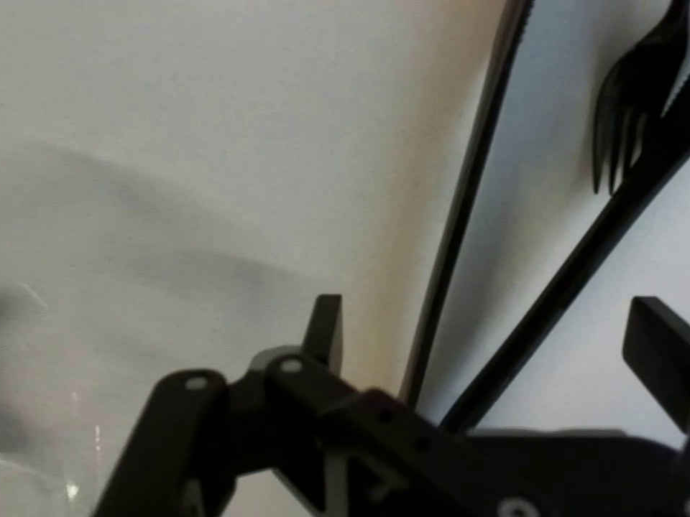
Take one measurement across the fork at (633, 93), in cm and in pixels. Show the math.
Actual span ≈ 2.4 cm
Edges: (602, 81), (665, 105)
Span in pixels = √((665 - 602)² + (105 - 81)²) = 67 px
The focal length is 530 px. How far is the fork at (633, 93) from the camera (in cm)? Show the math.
Distance = focal length · actual span / span in pixels = 530 · 2.4 / 67 = 19.0 cm
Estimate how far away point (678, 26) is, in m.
0.173
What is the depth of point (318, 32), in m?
0.165
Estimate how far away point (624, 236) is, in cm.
19.6
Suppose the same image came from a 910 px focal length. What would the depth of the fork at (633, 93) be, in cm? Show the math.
Distance = focal length · actual span / span in pixels = 910 · 2.4 / 67 = 32.6 cm
